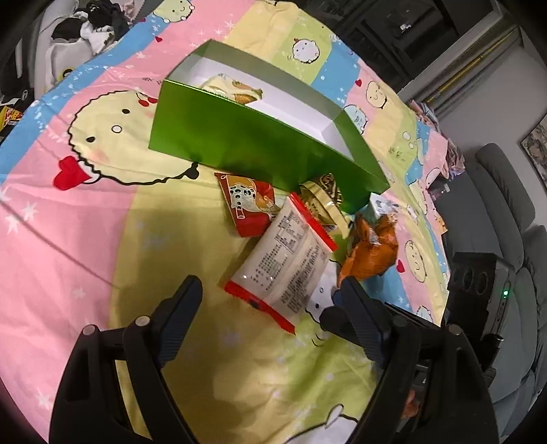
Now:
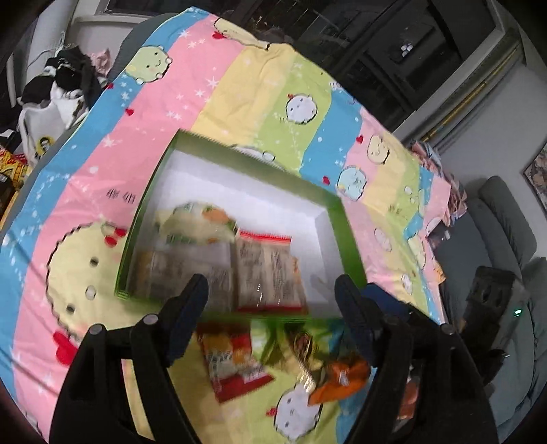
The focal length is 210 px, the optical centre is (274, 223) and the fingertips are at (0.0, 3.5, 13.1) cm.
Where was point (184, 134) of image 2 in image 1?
[214, 42]
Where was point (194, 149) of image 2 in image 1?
[220, 55]
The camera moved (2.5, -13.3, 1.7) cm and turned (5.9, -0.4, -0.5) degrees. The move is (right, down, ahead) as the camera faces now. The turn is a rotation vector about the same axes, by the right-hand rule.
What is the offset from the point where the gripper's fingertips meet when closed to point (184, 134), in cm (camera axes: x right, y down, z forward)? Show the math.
In image 1: (214, 42)
Lens distortion: too large to triangulate
Estimated depth ≈ 21.9 cm
Right of the camera ≈ -10.8 cm
Down from the camera ≈ -10.7 cm
From the fingertips = (right, down, depth) − fingertips = (-10.8, -10.7, 21.9) − (0.0, 3.5, 13.1) = (-10.8, -14.2, 8.8) cm
Between the fingers? no
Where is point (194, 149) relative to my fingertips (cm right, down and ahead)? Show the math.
In image 1: (220, 55)
Lens distortion: too large to triangulate
Estimated depth ≈ 24.0 cm
Right of the camera ≈ -10.1 cm
Down from the camera ≈ -9.4 cm
From the fingertips = (right, down, depth) − fingertips = (-10.1, -9.4, 24.0) − (0.0, 3.5, 13.1) = (-10.1, -12.9, 10.9) cm
Between the fingers? no
